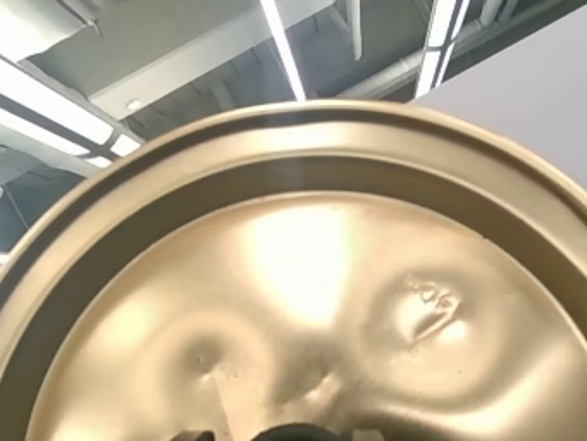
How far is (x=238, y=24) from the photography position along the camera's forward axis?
325.0 centimetres

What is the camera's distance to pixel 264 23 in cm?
330.8

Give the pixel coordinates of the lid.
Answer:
[494,381]

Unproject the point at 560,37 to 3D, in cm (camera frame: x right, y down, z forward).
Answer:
(21.7, -14.8, 54.1)

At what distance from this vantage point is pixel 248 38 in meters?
3.372

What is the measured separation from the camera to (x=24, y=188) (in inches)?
150.04

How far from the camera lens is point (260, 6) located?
318.6 cm

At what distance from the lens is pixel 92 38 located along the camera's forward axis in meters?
3.026

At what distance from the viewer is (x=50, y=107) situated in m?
1.755

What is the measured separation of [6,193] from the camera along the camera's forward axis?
12.462 feet
